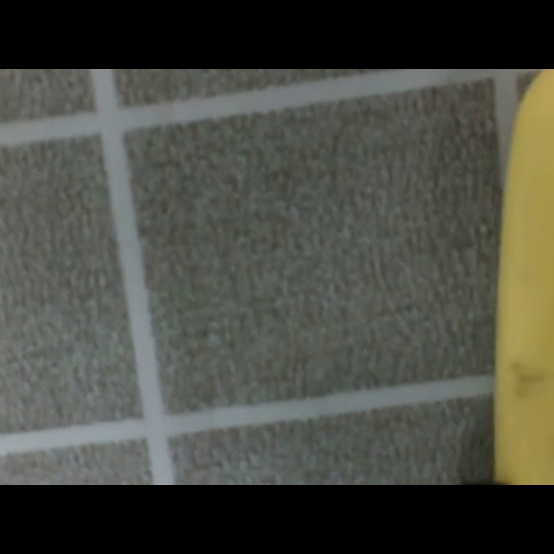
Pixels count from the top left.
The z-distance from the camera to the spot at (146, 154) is 0.122 m.
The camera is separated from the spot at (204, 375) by 0.126 m.
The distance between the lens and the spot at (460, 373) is 0.127 m.
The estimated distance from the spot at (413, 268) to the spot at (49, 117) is 0.052 m.
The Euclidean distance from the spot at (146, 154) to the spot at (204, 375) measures 0.031 m.
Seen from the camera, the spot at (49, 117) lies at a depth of 0.121 m.
